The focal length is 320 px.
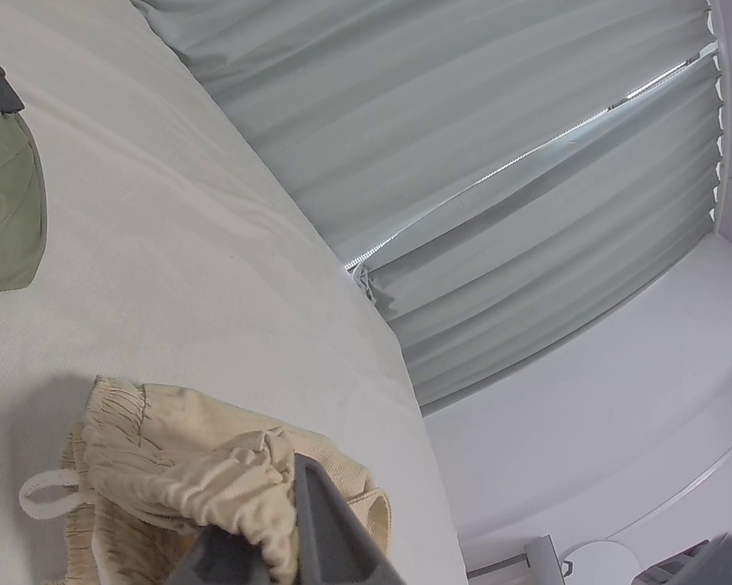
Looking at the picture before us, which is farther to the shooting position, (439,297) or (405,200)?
(439,297)

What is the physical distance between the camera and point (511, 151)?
4.038 ft

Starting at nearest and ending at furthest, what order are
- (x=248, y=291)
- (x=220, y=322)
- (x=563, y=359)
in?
(x=220, y=322), (x=248, y=291), (x=563, y=359)

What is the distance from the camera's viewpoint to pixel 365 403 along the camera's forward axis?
27.39 inches

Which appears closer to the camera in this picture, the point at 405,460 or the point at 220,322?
the point at 220,322

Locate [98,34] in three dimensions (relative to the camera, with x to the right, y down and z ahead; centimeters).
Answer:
(-44.6, -48.7, 34.5)

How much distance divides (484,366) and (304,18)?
2011 millimetres

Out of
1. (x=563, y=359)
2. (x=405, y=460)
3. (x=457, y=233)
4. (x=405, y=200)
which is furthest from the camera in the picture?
(x=563, y=359)

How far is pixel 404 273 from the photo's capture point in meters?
1.470

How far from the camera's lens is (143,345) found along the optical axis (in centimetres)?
22.2

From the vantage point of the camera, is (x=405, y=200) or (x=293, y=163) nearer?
(x=293, y=163)

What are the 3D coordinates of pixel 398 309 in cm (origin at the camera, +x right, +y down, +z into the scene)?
(16.2, 8.2, 162.8)

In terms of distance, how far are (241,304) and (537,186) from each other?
1.392 meters

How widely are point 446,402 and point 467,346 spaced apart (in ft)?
1.690

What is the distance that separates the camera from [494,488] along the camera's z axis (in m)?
1.838

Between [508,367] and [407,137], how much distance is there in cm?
162.6

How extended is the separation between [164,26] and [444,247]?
4.395 ft

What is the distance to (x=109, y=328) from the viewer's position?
0.641ft

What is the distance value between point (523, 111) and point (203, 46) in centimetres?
115.8

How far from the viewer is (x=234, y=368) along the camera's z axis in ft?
1.079

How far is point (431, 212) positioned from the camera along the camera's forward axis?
4.375ft

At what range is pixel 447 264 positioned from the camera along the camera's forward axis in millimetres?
1479

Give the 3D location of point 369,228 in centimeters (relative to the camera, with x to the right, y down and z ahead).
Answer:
(1.8, -25.9, 131.9)
